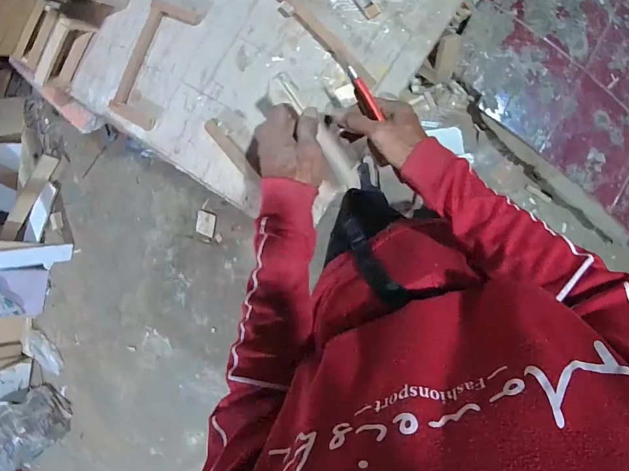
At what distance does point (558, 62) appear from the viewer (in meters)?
0.930

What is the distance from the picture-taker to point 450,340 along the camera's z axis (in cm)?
28.2

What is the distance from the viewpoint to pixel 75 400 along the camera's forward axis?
6.403ft

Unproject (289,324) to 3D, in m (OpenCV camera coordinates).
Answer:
(-0.024, 0.085, 0.380)

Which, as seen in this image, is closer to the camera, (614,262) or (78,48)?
(78,48)

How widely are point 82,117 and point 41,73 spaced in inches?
7.66

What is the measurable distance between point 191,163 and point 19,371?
2.278 metres

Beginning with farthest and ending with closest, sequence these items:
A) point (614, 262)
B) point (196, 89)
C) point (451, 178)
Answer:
point (614, 262) → point (196, 89) → point (451, 178)

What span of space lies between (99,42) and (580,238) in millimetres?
1446

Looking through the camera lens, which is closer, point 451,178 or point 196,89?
point 451,178

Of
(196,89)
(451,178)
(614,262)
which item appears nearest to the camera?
(451,178)

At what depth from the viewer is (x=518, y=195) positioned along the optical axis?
3.815 ft

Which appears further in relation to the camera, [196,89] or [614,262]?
[614,262]

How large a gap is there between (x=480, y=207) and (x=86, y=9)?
2.358ft

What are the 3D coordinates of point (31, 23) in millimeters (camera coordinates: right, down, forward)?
(-528, -405, 541)

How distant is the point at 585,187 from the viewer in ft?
3.311

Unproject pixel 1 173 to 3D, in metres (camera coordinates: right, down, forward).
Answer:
(-1.545, -0.318, 1.539)

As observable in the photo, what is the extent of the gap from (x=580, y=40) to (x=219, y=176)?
108.3 cm

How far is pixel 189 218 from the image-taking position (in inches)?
57.68

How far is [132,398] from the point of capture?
178.3cm

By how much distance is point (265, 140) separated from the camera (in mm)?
421

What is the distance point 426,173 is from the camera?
40.7 cm

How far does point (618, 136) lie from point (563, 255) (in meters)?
1.010
